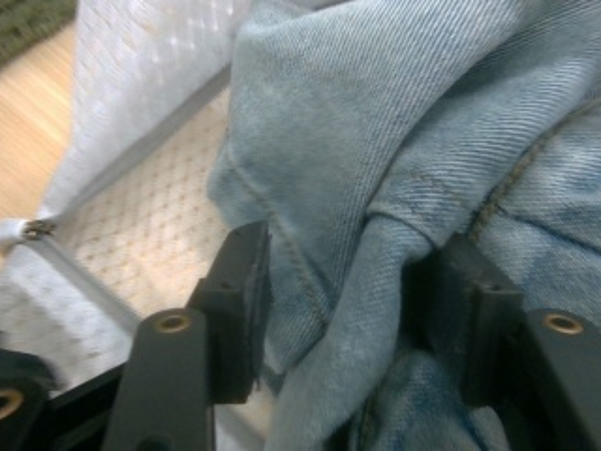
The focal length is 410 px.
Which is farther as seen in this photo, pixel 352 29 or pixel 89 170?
pixel 89 170

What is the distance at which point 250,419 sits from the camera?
4.77 inches

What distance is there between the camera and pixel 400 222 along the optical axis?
85 millimetres

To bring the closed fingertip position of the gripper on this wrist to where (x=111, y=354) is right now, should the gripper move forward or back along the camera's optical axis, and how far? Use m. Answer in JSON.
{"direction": "forward", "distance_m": 0.025}

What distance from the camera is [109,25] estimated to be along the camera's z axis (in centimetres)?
18.0

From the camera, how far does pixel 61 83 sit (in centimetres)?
18.1

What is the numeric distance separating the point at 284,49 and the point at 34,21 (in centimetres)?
14.9

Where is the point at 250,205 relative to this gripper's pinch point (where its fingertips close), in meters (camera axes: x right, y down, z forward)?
(-0.024, -0.012, 0.004)

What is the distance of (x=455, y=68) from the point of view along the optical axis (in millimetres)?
80

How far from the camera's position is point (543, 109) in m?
0.081

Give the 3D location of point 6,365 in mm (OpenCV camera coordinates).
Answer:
(-71, 34, 98)

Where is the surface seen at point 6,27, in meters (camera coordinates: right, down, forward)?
(-0.125, -0.084, 0.173)

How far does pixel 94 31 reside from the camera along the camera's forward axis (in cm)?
18.2

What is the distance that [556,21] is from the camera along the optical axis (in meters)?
0.081

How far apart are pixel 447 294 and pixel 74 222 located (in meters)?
0.138

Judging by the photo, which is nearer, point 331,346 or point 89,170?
point 331,346

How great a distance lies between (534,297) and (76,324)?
0.139 m

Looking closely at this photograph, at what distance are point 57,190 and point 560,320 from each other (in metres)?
0.166

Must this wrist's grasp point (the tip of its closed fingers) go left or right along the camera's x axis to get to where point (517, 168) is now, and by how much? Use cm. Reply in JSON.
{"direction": "right", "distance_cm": 3.8}

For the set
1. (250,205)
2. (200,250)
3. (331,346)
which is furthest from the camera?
(200,250)

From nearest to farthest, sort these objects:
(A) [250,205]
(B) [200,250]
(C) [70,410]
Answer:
(C) [70,410]
(A) [250,205]
(B) [200,250]

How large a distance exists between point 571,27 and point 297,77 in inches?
2.27

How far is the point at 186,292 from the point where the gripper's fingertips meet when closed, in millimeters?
64

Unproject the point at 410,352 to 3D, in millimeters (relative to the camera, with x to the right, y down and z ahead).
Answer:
(24, 27, 88)

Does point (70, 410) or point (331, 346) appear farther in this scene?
point (331, 346)

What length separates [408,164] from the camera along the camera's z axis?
84 millimetres
